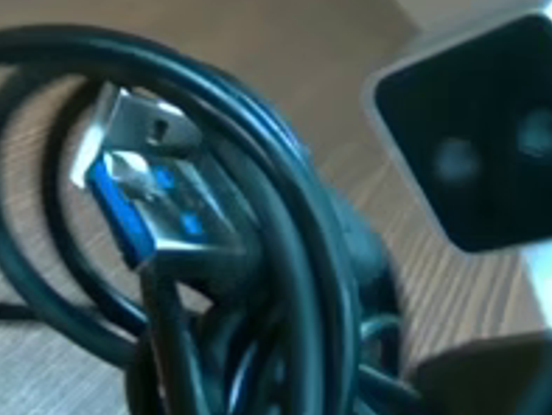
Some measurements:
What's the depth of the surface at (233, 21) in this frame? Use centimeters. 63 cm
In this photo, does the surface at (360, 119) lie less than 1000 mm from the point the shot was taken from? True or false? true
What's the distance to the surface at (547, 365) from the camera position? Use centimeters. 15 cm
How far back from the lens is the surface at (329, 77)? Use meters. 0.68 m
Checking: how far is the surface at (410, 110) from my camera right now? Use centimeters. 17 cm
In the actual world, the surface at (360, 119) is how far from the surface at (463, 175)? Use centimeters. 51 cm
